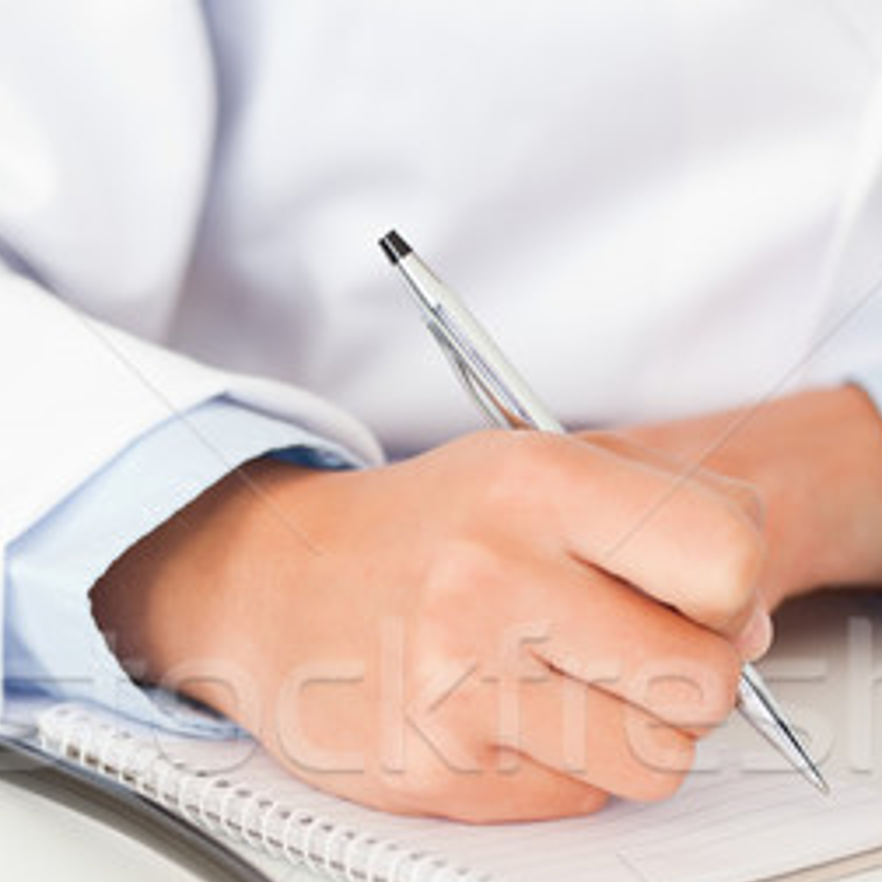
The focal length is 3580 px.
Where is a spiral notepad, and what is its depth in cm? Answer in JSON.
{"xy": [523, 859], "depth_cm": 64.2}
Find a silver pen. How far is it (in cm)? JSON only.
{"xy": [537, 414], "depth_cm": 69.2}
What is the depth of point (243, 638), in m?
0.706
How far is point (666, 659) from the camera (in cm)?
65.2
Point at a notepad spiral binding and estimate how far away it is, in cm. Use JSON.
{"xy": [292, 831], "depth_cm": 64.9}
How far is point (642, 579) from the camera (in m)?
0.648
